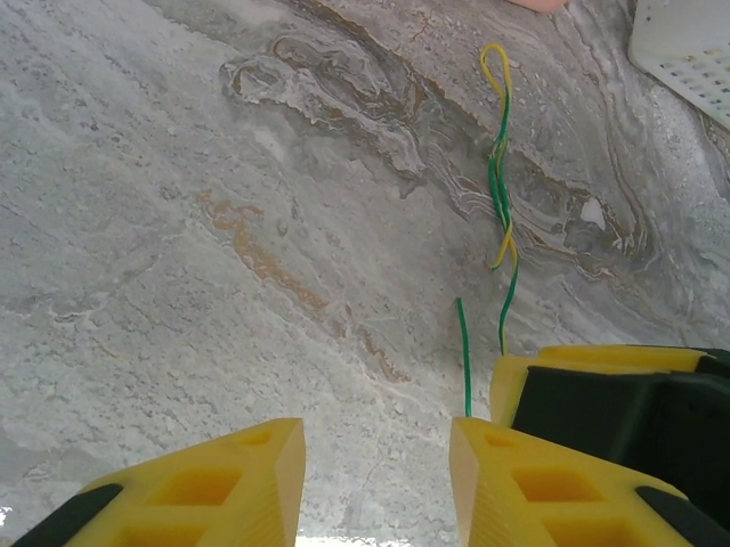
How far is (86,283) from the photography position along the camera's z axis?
6.48 inches

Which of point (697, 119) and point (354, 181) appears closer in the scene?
point (354, 181)

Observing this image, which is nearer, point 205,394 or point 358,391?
point 205,394

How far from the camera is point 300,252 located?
19.9 cm

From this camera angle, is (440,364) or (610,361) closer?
(610,361)

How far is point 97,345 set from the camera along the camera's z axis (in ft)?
0.54

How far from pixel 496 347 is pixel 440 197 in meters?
0.08

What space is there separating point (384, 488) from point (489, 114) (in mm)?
203

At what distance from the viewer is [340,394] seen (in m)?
0.20

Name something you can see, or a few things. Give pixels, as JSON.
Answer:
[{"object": "green-and-yellow cables", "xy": [500, 194]}]

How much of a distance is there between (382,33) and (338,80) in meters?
0.04

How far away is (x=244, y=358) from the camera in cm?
18.5

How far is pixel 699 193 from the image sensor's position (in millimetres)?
325

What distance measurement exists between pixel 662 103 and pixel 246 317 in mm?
324

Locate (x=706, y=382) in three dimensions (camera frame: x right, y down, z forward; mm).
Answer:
(90, 29, 118)

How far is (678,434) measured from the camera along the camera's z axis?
0.376ft

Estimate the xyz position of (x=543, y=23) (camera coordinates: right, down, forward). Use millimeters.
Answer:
(108, -157, 276)

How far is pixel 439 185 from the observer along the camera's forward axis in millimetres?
233
